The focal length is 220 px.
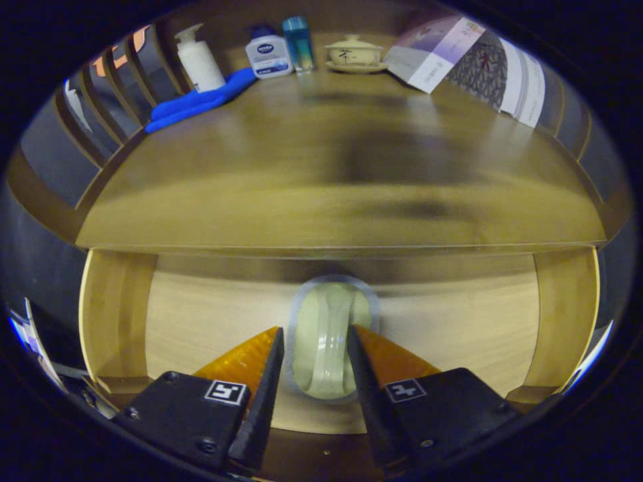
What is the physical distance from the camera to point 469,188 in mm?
99

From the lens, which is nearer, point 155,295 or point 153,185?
point 153,185

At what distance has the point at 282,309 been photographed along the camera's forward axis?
0.192 metres

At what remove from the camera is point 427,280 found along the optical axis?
19.3cm

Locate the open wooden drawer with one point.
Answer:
(114, 314)

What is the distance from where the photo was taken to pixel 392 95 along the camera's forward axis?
0.166 meters

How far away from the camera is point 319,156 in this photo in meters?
0.119

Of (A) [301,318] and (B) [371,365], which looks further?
(A) [301,318]

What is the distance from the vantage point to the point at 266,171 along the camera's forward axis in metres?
0.117

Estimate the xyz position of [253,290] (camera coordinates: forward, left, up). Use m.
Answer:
(0.203, 0.067, -0.056)

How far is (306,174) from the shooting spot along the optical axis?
0.112 metres

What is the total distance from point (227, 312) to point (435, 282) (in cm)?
20.8

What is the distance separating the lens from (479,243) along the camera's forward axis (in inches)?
3.31

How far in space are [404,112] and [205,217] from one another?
0.578ft

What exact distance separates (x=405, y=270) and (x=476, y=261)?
0.088 metres

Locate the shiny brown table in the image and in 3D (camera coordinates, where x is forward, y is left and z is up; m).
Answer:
[282,174], at (0.114, 0.021, 0.042)

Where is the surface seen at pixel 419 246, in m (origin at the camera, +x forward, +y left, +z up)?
(0.087, -0.042, -0.002)

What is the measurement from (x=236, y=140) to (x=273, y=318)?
0.179 meters

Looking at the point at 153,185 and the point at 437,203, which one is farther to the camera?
the point at 153,185
